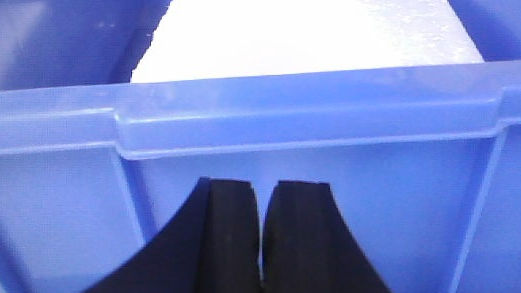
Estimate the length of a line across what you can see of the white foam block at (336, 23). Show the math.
Physical size ≈ 24.1 cm
Opposite edges: (153, 34), (457, 16)
Apparent size = √((457 − 153)² + (34 − 16)²) = 305 px
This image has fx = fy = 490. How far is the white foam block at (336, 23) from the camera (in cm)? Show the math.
Distance = focal length × physical size / apparent size = 490 × 24.1 / 305 = 38.7 cm
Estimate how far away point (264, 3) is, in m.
0.435
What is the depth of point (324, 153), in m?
0.182
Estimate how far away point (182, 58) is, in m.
0.363
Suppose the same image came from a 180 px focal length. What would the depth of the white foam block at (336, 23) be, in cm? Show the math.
Distance = focal length × physical size / apparent size = 180 × 24.1 / 305 = 14.2 cm
